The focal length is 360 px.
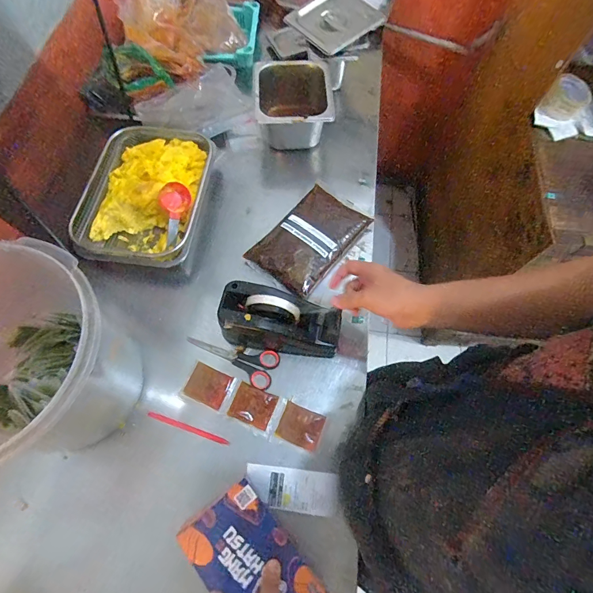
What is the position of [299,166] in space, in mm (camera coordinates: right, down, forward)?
(6, -295, 811)

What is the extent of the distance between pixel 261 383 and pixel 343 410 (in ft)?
0.461

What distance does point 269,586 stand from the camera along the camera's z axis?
0.445m

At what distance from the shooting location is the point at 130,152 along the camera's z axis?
0.730 m

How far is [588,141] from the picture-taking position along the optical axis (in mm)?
887

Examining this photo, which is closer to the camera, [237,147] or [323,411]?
[323,411]

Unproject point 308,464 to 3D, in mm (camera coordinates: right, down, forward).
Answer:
(19, 255, 546)

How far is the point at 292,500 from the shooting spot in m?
0.526

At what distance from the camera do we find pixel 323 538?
1.659ft

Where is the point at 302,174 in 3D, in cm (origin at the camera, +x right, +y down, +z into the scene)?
(1.4, -27.7, 81.7)

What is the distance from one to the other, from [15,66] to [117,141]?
206 millimetres

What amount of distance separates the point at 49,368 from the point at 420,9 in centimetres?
132.3

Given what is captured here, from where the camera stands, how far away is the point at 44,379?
536mm

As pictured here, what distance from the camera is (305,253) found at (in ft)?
2.177

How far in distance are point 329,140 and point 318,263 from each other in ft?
1.165

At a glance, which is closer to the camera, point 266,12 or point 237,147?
point 237,147

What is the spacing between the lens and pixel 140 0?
790 millimetres

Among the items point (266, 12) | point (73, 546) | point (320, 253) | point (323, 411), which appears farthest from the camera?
point (266, 12)

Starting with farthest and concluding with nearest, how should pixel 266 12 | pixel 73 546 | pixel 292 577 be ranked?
pixel 266 12 → pixel 73 546 → pixel 292 577

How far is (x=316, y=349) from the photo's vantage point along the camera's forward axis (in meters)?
0.590

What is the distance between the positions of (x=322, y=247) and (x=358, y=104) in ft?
1.430

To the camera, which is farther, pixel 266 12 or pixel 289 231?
pixel 266 12

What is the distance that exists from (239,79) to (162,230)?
429 mm
